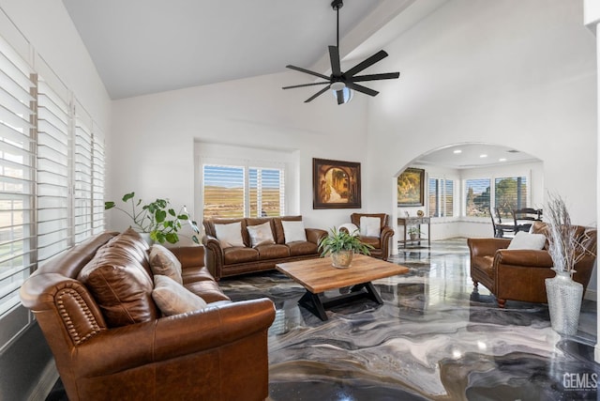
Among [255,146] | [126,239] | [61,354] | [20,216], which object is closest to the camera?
[61,354]

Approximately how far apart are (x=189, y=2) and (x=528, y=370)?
3.97m

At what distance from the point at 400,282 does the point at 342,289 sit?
96 centimetres

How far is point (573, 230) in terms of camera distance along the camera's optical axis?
240 cm

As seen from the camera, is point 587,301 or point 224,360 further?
point 587,301

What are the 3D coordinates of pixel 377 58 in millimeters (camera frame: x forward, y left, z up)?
(2826, -834, 1527)

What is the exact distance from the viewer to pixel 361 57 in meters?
5.72

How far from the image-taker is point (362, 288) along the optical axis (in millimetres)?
3371

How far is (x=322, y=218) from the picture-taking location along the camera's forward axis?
5.73m

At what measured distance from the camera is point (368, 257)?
340 cm

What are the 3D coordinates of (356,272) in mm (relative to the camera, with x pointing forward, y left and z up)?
(2750, -595, -757)

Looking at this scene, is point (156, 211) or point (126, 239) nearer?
point (126, 239)

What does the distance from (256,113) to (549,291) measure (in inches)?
187

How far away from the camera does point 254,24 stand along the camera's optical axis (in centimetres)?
305

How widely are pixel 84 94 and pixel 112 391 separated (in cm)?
265

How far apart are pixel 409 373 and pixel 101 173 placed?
3.73 metres

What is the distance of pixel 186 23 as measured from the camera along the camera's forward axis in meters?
2.59

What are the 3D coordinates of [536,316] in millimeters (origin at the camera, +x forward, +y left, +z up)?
(2693, -2433, -1195)

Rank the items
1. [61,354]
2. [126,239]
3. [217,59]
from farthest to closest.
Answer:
[217,59] > [126,239] > [61,354]

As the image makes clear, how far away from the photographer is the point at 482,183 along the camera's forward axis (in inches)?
310

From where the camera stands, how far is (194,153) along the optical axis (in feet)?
15.4

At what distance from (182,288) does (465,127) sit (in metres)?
4.92
